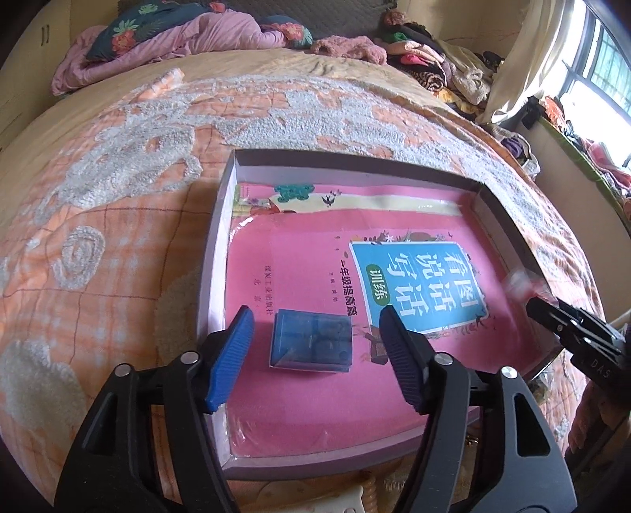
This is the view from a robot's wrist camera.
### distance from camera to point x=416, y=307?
0.16 m

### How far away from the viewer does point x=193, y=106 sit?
0.32 m

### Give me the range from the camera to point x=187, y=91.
0.38 m

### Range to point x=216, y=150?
0.24 m

